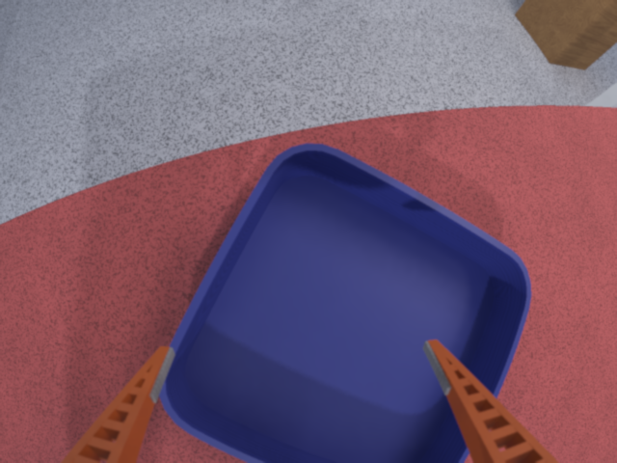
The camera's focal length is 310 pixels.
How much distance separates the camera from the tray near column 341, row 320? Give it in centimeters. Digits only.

18.7

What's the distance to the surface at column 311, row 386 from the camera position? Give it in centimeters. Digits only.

17.6

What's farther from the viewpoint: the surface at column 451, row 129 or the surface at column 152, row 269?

surface at column 451, row 129

